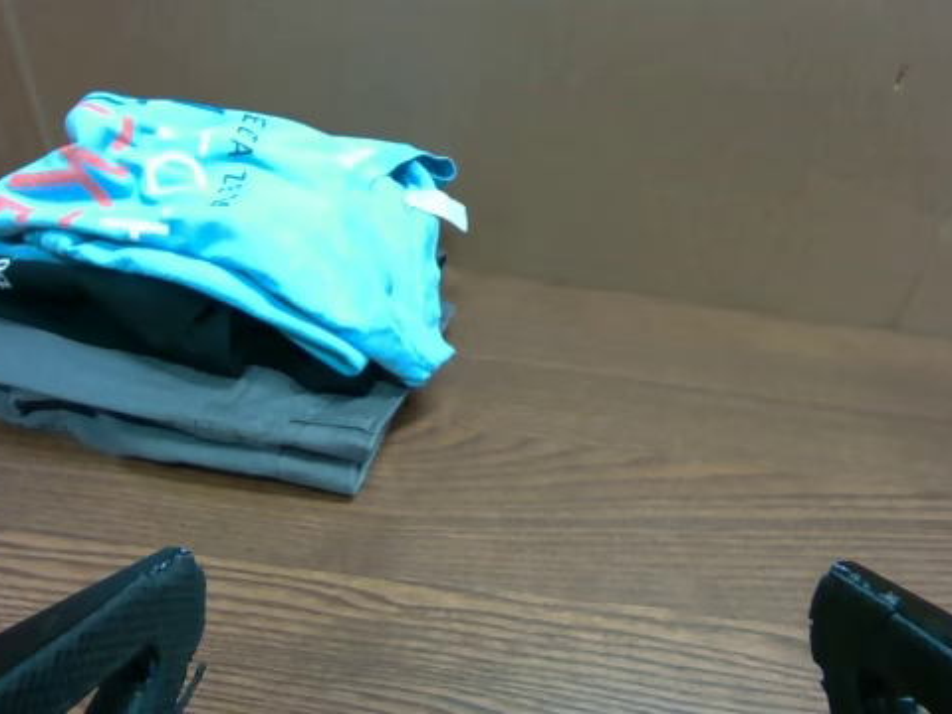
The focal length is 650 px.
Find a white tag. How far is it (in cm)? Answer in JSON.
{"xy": [429, 199], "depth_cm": 44.1}
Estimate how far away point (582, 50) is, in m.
0.513
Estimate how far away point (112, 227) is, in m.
0.324
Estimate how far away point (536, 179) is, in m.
0.570
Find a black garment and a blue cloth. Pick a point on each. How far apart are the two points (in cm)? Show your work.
Black garment: pixel (135, 314), depth ≈ 32.6 cm
Blue cloth: pixel (227, 201), depth ≈ 34.7 cm
Difference across the image ≈ 7.3 cm
Depth difference = 34.7 − 32.6 = 2.1 cm
Straight-line distance = √(difference across the image² + depth difference²) = √(7.3² + 2.1²) = 7.6 cm
